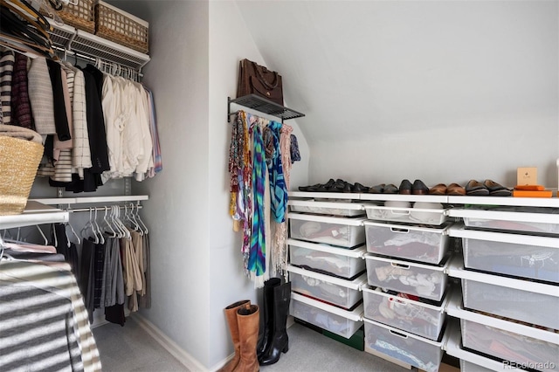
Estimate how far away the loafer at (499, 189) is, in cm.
133.3
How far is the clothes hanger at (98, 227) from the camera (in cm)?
188.4
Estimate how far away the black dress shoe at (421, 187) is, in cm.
154.8
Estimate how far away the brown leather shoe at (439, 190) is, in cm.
149.5
